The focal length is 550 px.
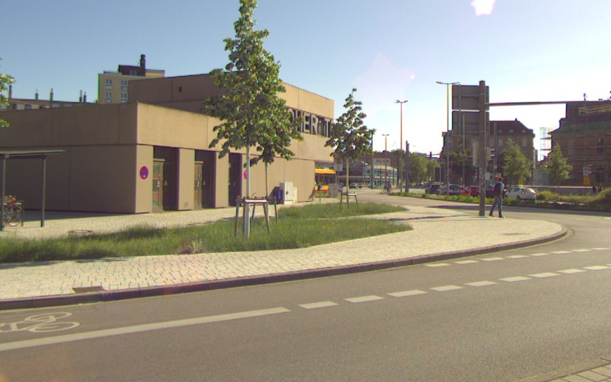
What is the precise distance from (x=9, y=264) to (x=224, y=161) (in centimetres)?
1991

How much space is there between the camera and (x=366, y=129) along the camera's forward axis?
2677 cm

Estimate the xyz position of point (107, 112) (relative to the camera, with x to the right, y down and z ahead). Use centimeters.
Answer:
(-853, -327, 2368)

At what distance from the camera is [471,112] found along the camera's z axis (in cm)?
2643

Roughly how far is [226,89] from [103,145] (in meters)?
13.2

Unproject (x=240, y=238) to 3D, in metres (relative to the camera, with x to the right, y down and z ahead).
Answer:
(-1.44, 1.00, 12.28)

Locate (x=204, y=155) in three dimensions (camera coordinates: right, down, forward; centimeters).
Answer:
(-516, -174, 2816)

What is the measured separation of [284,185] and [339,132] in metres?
9.66

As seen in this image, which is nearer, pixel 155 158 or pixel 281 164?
pixel 155 158

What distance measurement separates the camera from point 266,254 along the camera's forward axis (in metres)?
10.5

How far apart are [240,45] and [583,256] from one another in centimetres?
868

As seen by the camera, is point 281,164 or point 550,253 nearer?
point 550,253

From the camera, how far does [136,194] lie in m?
23.3

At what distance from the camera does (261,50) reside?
538 inches

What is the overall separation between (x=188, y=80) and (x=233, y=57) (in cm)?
2054

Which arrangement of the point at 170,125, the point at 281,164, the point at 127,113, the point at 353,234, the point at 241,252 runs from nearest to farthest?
the point at 241,252
the point at 353,234
the point at 127,113
the point at 170,125
the point at 281,164

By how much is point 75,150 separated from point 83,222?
6869 millimetres

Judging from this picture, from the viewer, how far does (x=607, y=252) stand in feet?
36.0

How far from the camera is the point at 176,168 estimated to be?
84.7 feet

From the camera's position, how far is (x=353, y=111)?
26.7 metres

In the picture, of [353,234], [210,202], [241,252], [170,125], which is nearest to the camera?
[241,252]

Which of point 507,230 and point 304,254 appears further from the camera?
point 507,230

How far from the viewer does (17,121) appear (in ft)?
85.9
